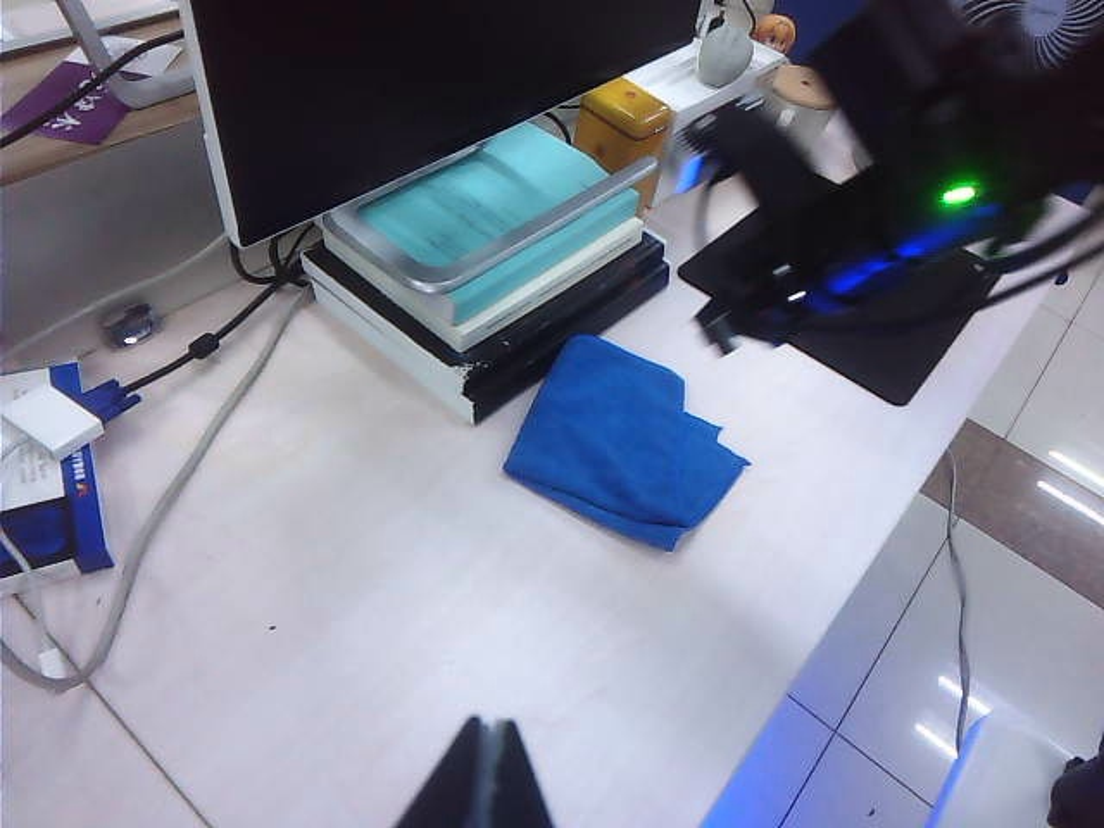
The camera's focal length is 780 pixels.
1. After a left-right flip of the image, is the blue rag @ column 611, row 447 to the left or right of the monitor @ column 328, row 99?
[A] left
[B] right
A
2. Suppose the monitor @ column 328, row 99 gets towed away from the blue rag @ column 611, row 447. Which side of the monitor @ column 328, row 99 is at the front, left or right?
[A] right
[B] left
B
